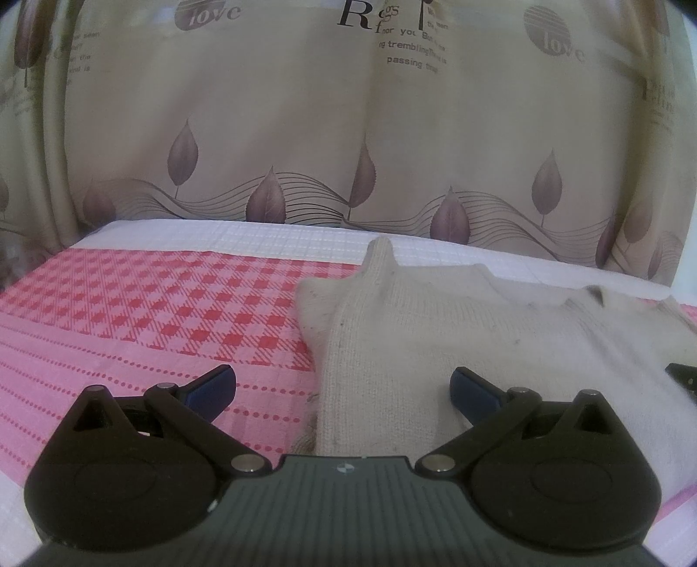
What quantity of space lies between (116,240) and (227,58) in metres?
0.289

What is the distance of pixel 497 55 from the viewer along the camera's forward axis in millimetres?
301

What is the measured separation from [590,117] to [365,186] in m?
0.361

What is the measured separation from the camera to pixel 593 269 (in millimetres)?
401

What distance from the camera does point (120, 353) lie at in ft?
0.617

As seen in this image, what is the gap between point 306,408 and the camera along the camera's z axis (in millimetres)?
174

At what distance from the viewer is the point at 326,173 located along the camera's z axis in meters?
0.405

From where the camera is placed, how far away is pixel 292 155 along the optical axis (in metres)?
0.396

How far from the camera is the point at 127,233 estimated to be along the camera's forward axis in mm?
389

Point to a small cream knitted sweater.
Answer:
(458, 331)

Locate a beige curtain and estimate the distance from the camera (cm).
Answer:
(348, 130), 37.2 cm

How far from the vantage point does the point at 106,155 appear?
1.180 feet

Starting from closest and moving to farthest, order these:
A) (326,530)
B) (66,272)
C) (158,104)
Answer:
1. (326,530)
2. (66,272)
3. (158,104)

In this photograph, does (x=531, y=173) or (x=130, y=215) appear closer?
(x=531, y=173)

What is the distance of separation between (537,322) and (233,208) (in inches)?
15.83

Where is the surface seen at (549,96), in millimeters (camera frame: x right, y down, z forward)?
(281, -261, 317)

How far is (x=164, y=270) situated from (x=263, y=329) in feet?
0.497

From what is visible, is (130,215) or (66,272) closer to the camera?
(66,272)

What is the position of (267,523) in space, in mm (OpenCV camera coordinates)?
(-13, 39, 42)
